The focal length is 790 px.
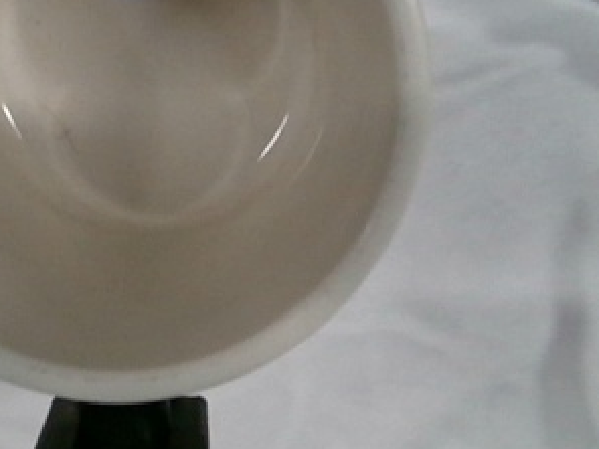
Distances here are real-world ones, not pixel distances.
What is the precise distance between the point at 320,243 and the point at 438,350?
0.250 m

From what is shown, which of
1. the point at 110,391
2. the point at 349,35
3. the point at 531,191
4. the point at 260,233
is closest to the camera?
the point at 110,391

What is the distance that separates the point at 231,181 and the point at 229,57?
3.1 cm

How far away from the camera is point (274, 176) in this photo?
0.193 meters

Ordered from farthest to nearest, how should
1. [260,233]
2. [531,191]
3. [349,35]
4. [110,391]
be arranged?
[531,191]
[260,233]
[349,35]
[110,391]

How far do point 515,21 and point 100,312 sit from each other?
0.271 meters

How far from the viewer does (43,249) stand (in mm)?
166

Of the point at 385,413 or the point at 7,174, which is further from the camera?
the point at 385,413

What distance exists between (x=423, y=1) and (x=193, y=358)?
0.865 feet

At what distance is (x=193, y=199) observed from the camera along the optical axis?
19.7cm

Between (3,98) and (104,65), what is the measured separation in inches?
1.02

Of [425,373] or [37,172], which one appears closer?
[37,172]

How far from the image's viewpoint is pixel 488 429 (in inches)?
15.42

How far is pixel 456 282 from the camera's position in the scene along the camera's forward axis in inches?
14.86

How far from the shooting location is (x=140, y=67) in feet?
0.619

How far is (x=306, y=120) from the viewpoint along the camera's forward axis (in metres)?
0.188

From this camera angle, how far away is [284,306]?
13.4 cm

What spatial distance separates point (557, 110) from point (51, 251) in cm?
27.0

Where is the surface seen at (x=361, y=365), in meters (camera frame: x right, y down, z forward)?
(0.027, 0.064, 0.377)

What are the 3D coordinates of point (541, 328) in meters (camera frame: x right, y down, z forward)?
(0.109, 0.047, 0.387)

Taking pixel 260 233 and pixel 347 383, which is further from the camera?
pixel 347 383

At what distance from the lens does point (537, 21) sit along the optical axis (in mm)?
362

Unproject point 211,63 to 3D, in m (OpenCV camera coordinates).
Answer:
(-0.022, -0.040, 0.189)
